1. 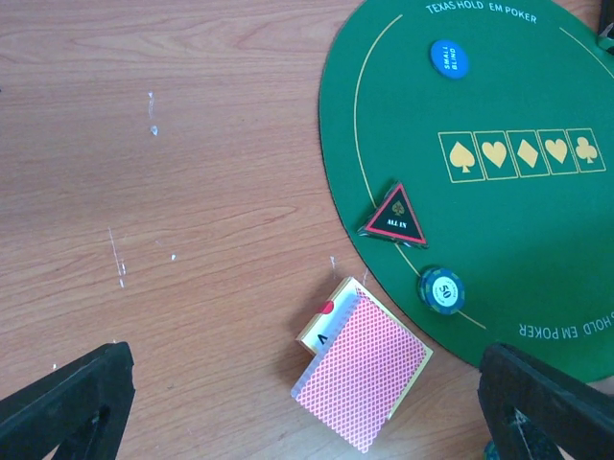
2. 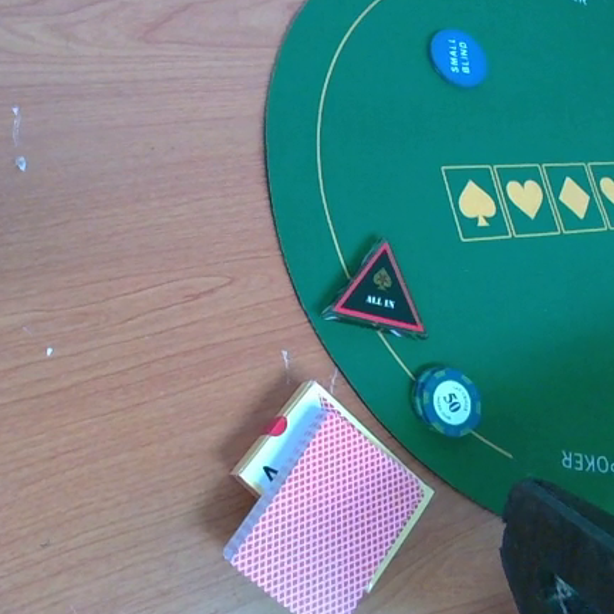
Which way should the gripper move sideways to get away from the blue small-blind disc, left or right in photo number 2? Left.
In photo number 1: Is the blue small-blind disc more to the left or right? Right.
